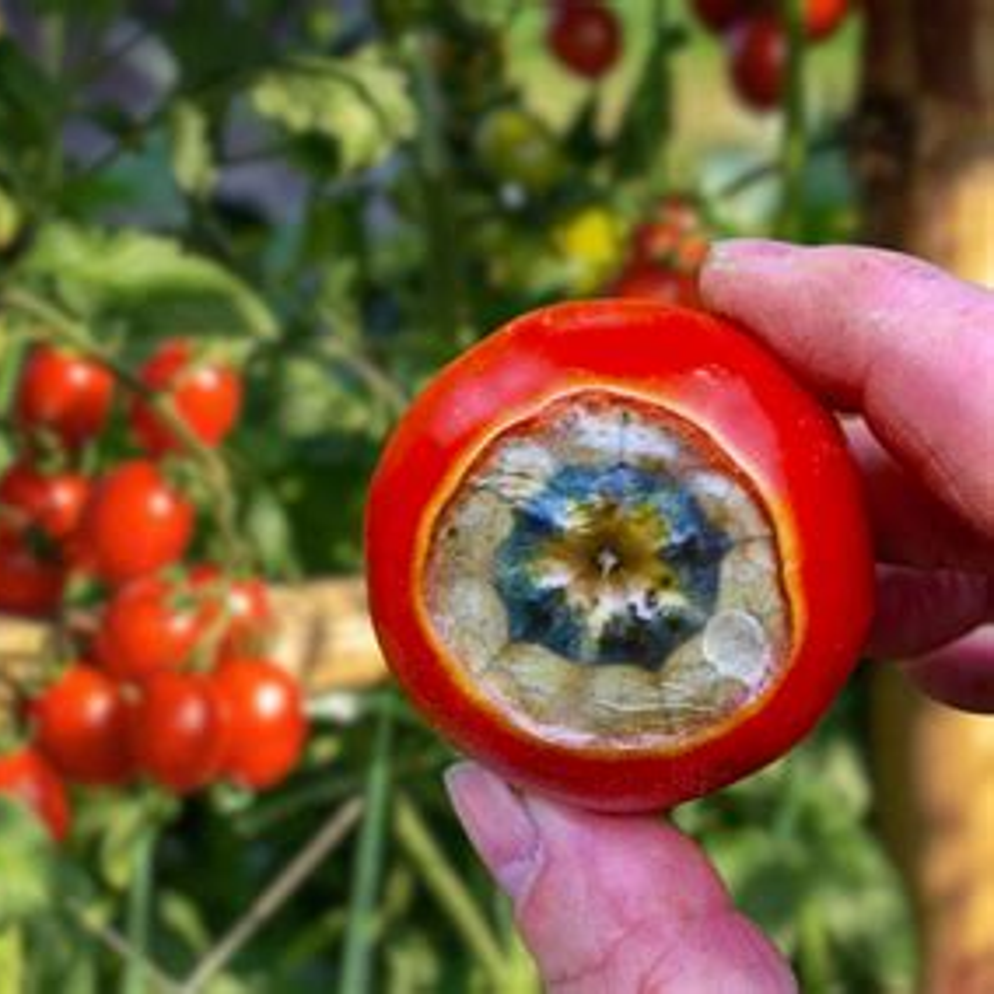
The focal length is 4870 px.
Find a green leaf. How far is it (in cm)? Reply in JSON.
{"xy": [145, 285], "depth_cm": 154.3}
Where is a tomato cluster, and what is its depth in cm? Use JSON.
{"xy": [78, 568], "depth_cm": 160.2}
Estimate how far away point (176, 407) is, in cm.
160.5
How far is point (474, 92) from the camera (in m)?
1.950
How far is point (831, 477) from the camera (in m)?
0.958
